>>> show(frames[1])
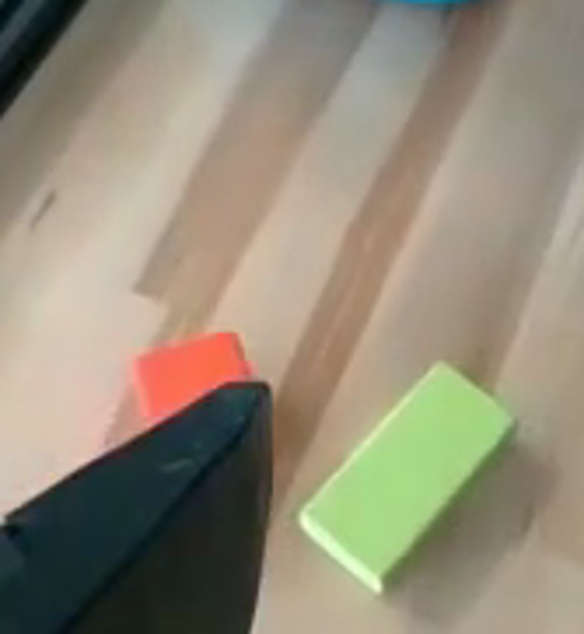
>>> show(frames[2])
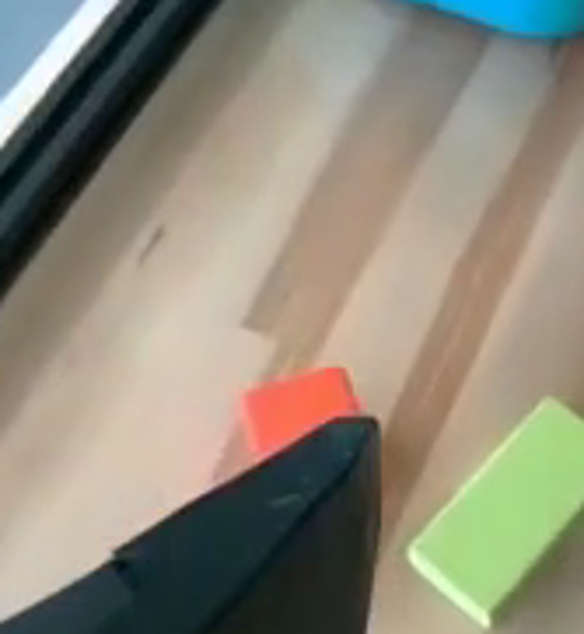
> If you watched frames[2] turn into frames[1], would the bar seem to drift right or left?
Left.
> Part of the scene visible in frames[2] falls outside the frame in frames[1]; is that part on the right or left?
Left.
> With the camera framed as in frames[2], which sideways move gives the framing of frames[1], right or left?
Right.
